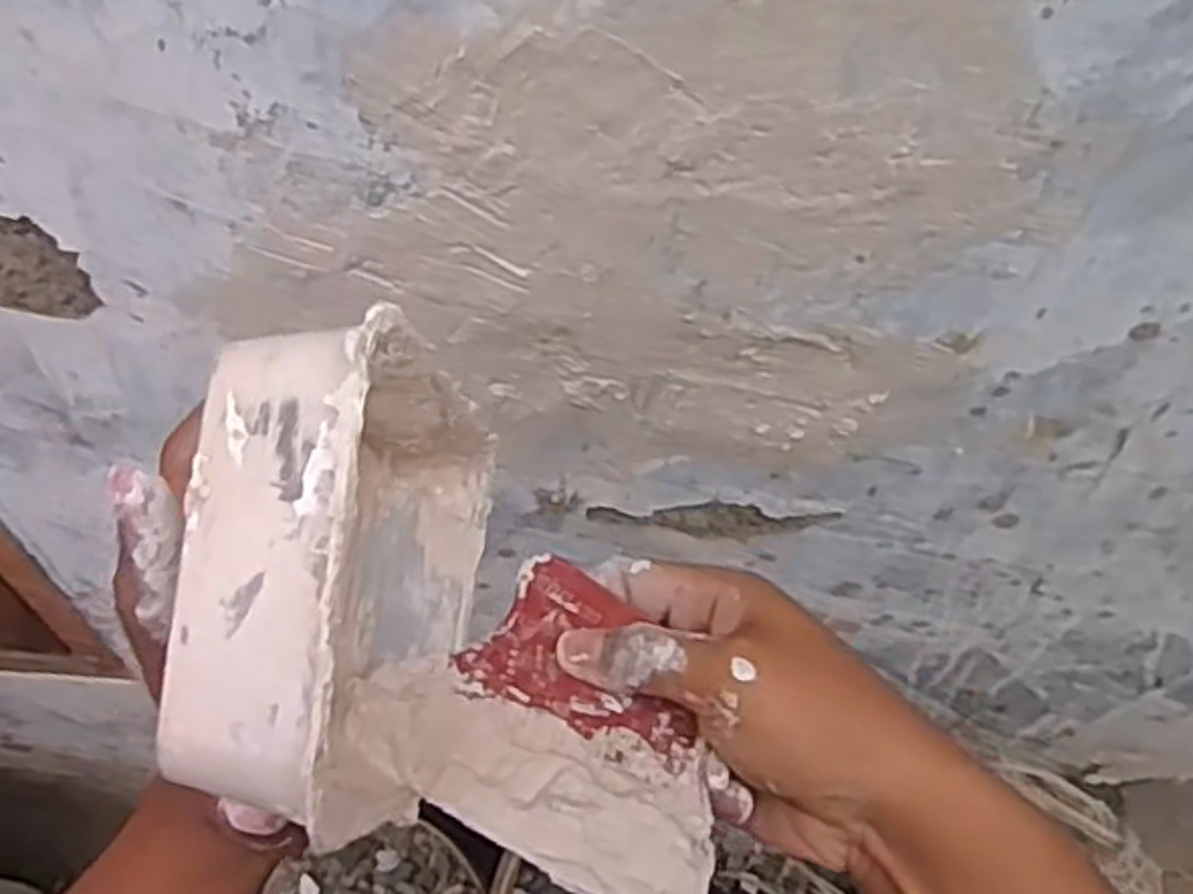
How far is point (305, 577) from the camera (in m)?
0.282
